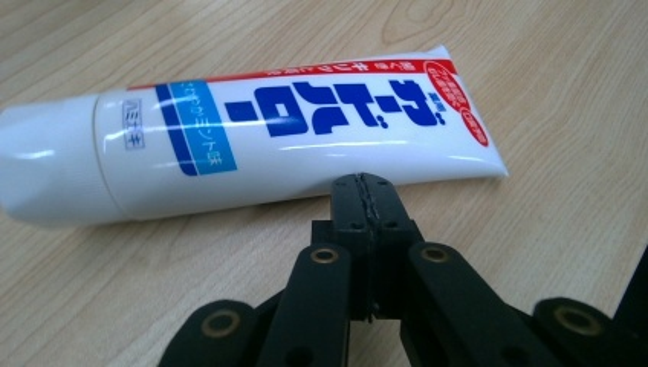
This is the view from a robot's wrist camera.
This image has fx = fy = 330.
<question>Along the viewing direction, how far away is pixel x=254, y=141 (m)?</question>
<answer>0.102 m</answer>
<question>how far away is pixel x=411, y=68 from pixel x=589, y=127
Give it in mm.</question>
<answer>85 mm</answer>
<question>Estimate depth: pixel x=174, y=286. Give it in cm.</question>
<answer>10.9 cm</answer>
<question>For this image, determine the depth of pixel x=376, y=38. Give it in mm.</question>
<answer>151 mm</answer>
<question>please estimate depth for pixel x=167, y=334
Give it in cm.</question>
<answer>10.4 cm</answer>
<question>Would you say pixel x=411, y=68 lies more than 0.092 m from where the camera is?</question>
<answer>yes</answer>
